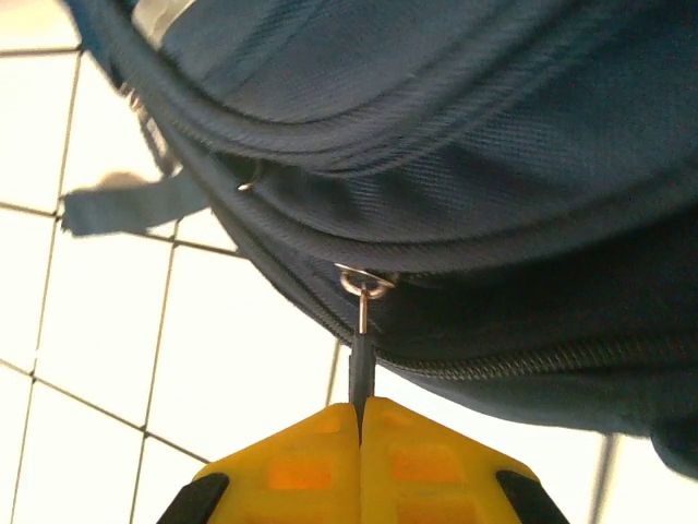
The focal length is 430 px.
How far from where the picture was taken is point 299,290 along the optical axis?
13.0cm

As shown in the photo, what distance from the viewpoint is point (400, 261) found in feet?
0.333

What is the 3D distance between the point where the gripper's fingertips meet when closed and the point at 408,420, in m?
0.018

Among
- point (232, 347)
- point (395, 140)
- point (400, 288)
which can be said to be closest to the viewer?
point (395, 140)

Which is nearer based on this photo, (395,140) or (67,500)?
(395,140)

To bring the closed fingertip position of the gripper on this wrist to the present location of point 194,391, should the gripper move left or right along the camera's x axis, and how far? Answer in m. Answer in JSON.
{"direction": "left", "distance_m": 0.077}

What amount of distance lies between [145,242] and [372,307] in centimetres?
16.0

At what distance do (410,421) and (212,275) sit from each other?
15.1 cm

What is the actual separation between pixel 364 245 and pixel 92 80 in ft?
0.767

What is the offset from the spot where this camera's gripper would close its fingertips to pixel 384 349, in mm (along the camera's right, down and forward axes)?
(7, -13, 19)

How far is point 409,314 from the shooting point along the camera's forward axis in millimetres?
112

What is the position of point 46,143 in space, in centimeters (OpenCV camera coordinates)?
(-18.8, -7.6, 26.5)

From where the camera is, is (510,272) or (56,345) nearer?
(510,272)

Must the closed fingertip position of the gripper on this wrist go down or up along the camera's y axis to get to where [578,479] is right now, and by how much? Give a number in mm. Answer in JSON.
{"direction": "down", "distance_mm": 35}

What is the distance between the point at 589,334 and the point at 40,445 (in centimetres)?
30.5

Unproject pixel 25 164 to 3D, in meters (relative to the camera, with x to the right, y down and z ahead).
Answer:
(-0.208, -0.066, 0.274)

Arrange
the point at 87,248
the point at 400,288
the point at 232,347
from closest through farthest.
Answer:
the point at 400,288 < the point at 232,347 < the point at 87,248

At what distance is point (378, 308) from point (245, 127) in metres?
0.057

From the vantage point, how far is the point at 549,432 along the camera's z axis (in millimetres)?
143

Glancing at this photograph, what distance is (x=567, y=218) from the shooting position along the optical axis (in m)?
0.086

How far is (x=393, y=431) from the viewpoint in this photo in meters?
0.075

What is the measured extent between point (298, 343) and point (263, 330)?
0.019 meters

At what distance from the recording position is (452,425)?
0.514 feet

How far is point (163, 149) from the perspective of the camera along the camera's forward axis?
0.728 feet

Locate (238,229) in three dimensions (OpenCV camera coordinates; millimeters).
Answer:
(-35, -12, 137)

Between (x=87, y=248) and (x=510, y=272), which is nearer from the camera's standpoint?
(x=510, y=272)

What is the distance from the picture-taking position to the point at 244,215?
0.125m
